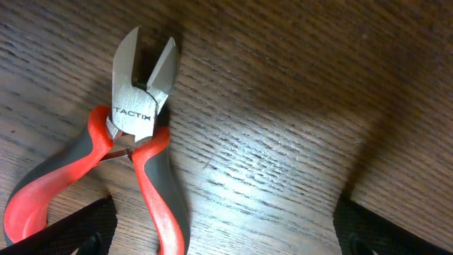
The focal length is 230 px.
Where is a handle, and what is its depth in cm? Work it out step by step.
Pixel: (165, 206)
Edge pixels: (143, 196), (177, 189)
Size in the image = sqrt((177 - 143)^2 + (196 - 189)^2) = 35 px
Real size ≈ 1.2 cm
Depth = focal length * real size / size in the image = 230 * 1.2 / 35 = 7.9 cm
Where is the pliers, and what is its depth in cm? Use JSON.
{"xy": [139, 99], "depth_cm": 6.3}
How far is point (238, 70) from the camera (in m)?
0.069
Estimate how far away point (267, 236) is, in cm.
10.6
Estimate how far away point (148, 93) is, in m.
0.063
